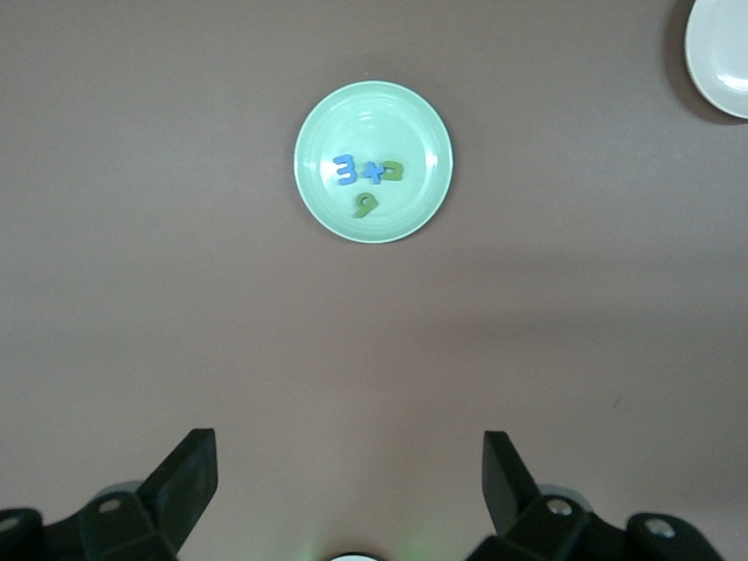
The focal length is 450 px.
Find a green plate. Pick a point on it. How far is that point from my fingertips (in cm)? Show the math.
Where the fingertips would meet: pixel (349, 456), depth ≈ 16.4 cm
Green plate: pixel (372, 158), depth ≈ 59.2 cm
Forward = object depth - fingertip depth = 59.2 - 16.4 = 42.8 cm
Right of the fingertips ≈ 0.3 cm
Down from the fingertips ≈ -22.8 cm
Straight-line distance = sqrt(forward^2 + right^2 + down^2) = sqrt(42.8^2 + 0.3^2 + (-22.8)^2) = 48.5 cm
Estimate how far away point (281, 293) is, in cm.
63.0
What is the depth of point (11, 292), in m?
0.64
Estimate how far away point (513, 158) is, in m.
0.59
